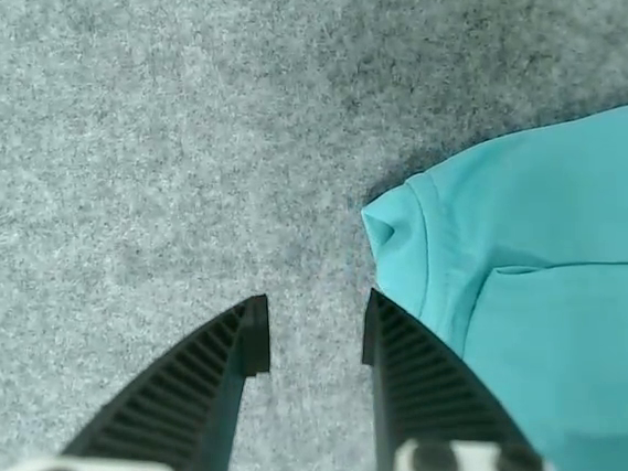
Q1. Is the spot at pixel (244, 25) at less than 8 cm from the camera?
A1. No

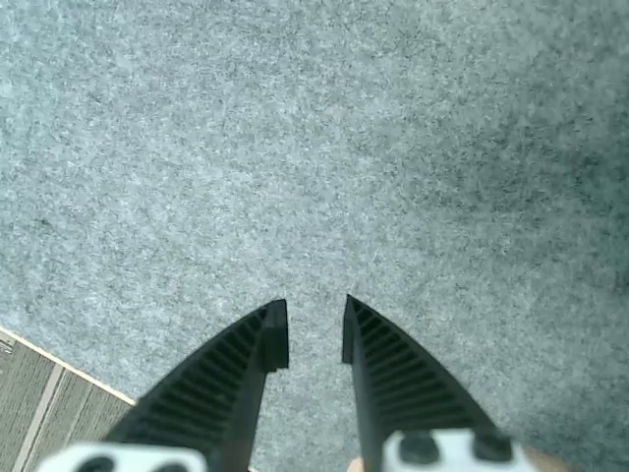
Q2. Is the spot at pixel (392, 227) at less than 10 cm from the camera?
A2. No

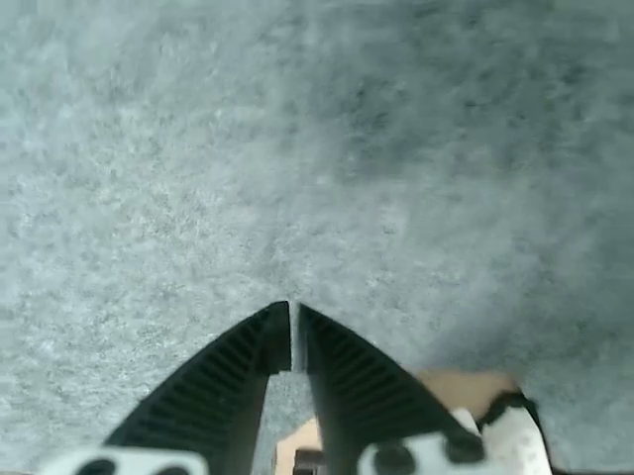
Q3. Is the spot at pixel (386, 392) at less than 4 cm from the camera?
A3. No

